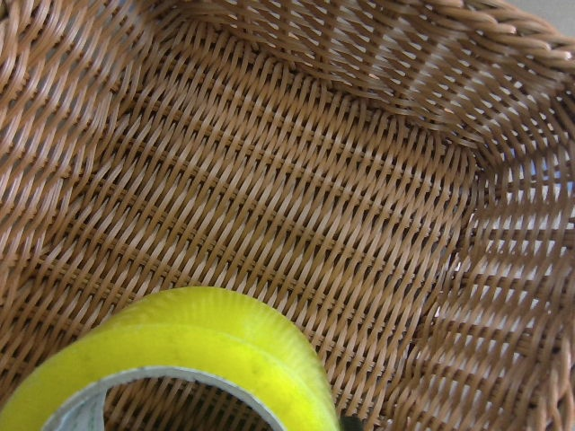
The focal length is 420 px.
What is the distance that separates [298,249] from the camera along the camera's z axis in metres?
0.202

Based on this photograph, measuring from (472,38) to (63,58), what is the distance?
0.535 ft

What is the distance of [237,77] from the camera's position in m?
0.208

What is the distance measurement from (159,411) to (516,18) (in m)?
0.221

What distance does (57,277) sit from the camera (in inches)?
7.38

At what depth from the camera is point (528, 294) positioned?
16.9cm

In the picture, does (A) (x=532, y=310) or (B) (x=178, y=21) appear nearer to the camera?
(A) (x=532, y=310)

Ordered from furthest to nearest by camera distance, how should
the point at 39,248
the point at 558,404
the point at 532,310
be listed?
the point at 39,248 > the point at 532,310 > the point at 558,404

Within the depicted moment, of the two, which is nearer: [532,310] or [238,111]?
[532,310]

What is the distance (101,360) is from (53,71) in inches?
4.62

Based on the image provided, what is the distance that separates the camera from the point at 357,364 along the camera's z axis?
0.652 ft

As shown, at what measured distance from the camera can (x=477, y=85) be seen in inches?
7.23

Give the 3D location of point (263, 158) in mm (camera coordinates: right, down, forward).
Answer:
(-12, -29, 204)

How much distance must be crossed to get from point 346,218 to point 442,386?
0.086m

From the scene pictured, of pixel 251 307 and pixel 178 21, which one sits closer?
pixel 251 307

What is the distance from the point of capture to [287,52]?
20.6 centimetres

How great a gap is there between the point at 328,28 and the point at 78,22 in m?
0.104

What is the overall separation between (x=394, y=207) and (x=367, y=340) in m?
0.067

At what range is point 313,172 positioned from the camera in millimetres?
207

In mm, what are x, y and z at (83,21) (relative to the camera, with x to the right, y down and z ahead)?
(-83, -80, 168)

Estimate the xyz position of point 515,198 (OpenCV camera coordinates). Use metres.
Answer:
(0.107, -0.009, 0.196)

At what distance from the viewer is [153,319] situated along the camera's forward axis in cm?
11.9

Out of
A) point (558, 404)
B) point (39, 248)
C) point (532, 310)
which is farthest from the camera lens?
point (39, 248)
